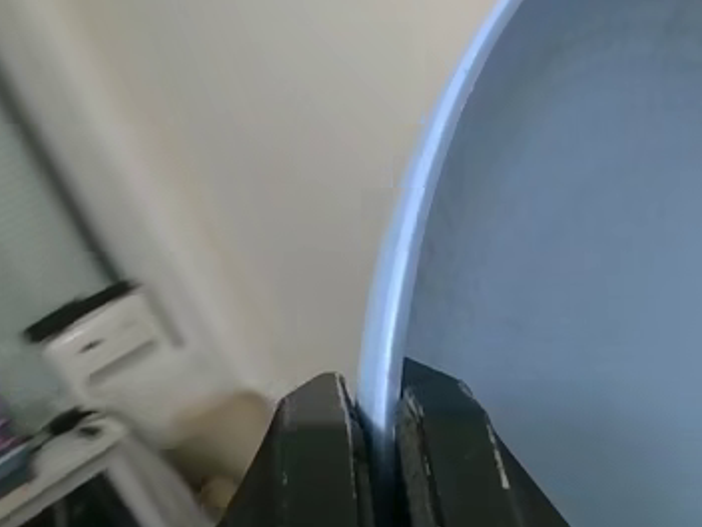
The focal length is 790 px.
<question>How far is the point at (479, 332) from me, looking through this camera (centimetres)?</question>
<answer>About 11.9 cm from the camera.</answer>
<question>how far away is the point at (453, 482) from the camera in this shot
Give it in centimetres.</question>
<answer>That's 6.9 cm.</answer>
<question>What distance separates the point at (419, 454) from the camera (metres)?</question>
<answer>The depth is 0.072 m.</answer>
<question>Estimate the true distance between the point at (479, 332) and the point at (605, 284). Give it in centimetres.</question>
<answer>roughly 2.9 cm</answer>
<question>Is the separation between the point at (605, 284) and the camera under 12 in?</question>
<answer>Yes</answer>
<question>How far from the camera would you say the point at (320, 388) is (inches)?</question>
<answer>3.2 in, roughly.</answer>
